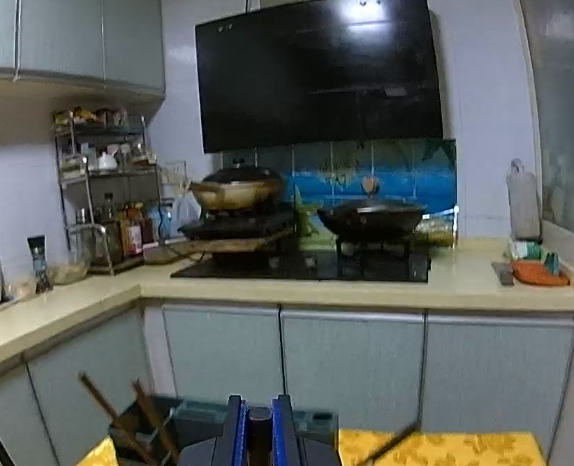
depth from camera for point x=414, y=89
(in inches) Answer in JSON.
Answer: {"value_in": 50.2}
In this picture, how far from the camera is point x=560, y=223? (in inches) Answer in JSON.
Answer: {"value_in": 41.8}
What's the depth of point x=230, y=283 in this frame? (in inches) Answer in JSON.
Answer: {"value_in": 44.1}
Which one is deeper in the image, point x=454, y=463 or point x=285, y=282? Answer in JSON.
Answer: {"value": "point x=285, y=282"}
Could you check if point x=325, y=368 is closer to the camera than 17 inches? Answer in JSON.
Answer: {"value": false}
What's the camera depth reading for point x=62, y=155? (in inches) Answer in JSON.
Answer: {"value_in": 53.4}
